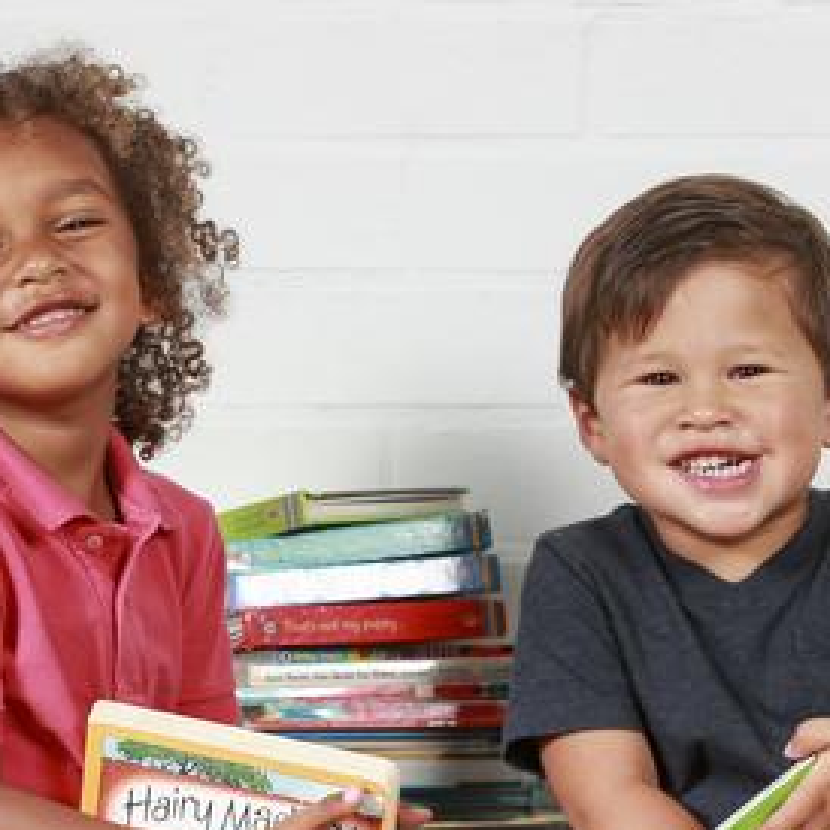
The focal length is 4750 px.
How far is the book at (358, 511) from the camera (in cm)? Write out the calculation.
Opposite edges: (219, 522), (467, 489)
Real size ≈ 15.9 cm
Size in the image = √((467 − 219)² + (522 − 489)²) = 250 px
Distance from the camera = focal length × real size ÷ size in the image = 4750 × 15.9 ÷ 250 = 302.1 cm
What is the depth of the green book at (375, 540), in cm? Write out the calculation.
Opposite edges: (228, 557), (490, 528)
Real size ≈ 16.6 cm
Size in the image = √((490 − 228)² + (557 − 528)²) = 264 px
Distance from the camera = focal length × real size ÷ size in the image = 4750 × 16.6 ÷ 264 = 298.7 cm
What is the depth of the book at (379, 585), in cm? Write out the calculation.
Opposite edges: (226, 592), (497, 572)
Real size ≈ 17.1 cm
Size in the image = √((497 − 226)² + (592 − 572)²) = 272 px
Distance from the camera = focal length × real size ÷ size in the image = 4750 × 17.1 ÷ 272 = 298.6 cm
